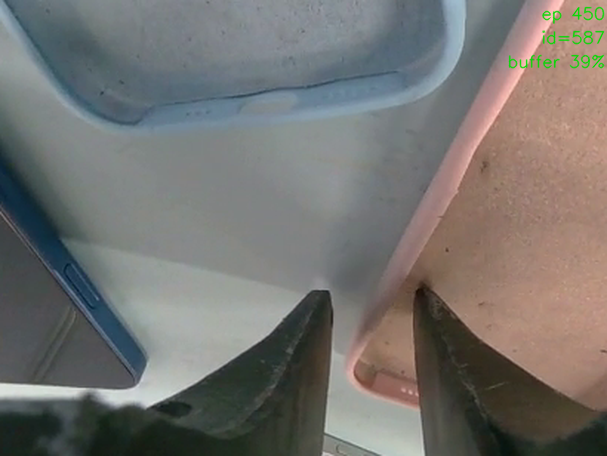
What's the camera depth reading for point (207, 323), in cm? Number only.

19.1

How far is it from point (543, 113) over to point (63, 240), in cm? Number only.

12.9

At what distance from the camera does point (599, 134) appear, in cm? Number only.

10.4

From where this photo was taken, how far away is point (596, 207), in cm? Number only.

11.6

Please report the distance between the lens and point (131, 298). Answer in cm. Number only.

18.4

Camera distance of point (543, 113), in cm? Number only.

10.4

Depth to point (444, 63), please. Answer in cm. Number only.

9.9

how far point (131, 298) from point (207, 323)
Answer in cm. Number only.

2.5

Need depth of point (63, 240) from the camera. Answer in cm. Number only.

16.6

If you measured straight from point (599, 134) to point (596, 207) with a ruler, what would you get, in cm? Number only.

1.9

